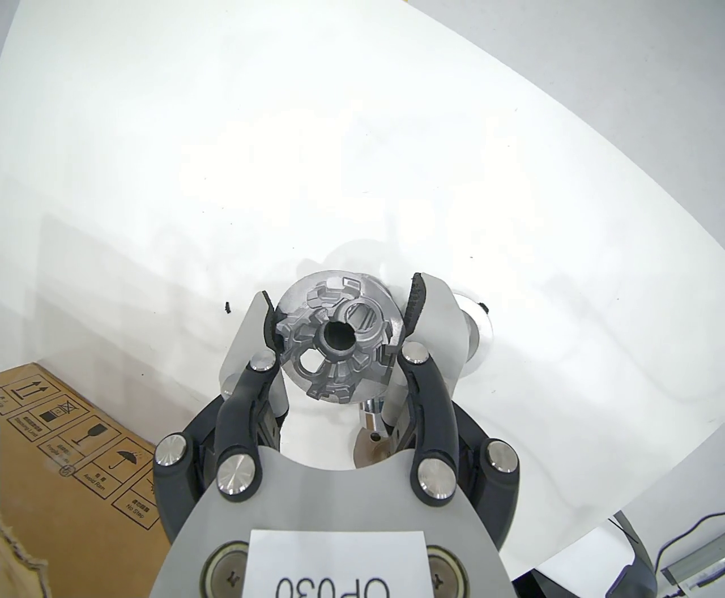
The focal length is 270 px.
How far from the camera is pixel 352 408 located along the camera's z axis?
78.0 centimetres

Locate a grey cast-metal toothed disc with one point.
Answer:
[341, 352]
